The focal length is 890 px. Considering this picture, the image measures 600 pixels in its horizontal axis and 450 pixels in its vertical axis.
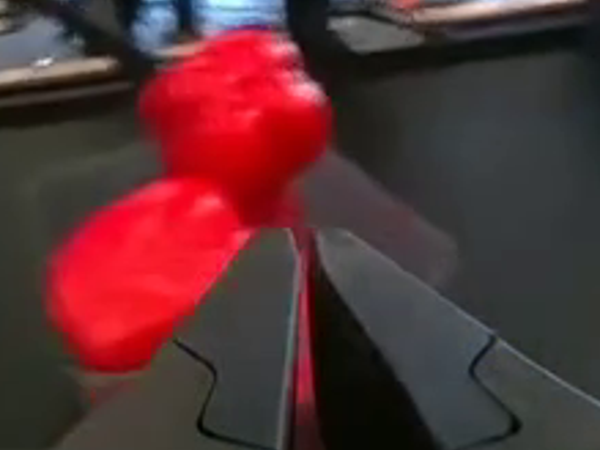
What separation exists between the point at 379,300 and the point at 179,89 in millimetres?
317

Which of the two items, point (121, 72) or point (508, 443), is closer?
point (508, 443)

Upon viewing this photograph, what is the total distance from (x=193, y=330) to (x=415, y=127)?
578mm

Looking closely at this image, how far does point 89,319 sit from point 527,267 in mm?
230

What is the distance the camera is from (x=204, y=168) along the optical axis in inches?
15.05

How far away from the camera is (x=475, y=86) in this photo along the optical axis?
27.62 inches

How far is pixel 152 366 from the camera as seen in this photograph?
2.84 inches

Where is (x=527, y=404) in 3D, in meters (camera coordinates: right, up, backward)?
(0.016, -0.013, -0.067)

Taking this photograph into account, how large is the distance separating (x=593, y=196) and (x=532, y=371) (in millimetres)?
465

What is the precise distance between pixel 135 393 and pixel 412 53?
73.1 centimetres

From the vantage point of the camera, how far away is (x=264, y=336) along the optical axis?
0.077 metres

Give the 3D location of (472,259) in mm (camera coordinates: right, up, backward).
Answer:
(88, -17, -474)

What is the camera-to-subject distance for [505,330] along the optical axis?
1.361 feet

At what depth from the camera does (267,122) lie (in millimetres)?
382

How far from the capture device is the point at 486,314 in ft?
1.403

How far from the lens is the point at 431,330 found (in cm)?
7.9

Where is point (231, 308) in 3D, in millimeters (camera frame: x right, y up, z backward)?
(-6, -7, -82)

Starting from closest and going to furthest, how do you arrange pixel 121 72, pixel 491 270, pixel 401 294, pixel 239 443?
pixel 239 443 → pixel 401 294 → pixel 491 270 → pixel 121 72

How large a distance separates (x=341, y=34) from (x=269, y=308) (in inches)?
28.39

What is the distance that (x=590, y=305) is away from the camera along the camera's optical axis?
42.4 centimetres

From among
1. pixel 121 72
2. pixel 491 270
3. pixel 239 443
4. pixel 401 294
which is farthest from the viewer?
pixel 121 72

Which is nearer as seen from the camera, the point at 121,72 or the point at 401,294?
the point at 401,294

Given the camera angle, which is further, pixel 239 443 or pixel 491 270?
pixel 491 270
